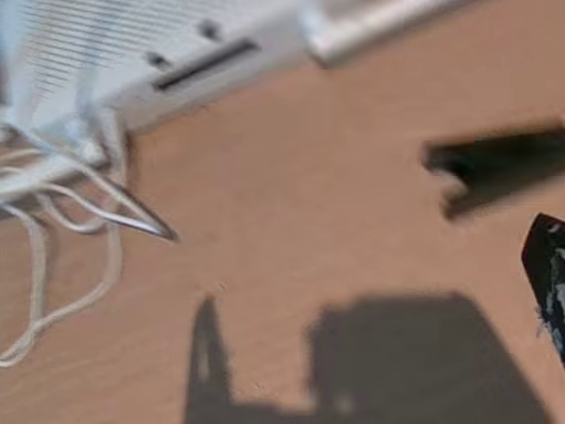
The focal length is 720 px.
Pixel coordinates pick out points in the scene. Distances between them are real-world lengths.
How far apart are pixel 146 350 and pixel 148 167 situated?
10.7 centimetres

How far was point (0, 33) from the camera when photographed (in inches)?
17.36

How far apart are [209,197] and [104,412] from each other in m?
0.122

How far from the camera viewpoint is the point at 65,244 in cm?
39.2

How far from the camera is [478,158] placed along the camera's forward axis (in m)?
0.341

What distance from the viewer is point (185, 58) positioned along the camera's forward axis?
1.237ft

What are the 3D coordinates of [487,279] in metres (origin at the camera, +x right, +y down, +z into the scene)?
(0.084, 0.029, 0.312)

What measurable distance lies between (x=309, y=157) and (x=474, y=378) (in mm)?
137

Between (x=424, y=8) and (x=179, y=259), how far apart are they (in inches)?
6.89

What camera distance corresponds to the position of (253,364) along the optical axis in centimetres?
32.4

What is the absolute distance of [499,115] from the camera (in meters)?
0.350

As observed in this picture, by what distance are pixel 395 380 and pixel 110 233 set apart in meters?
0.173

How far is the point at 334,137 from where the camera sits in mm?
372

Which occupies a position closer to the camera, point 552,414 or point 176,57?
point 552,414

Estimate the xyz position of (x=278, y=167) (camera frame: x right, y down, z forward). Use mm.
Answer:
(-4, -22, 373)

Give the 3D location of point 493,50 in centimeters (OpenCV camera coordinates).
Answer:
(10.0, -7.7, 36.8)

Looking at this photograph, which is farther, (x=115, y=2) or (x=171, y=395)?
(x=115, y=2)

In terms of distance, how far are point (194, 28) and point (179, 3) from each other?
0.91 inches

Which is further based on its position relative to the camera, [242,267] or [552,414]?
[242,267]

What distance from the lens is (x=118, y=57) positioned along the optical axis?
392 millimetres

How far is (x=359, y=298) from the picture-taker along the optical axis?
32.4 cm
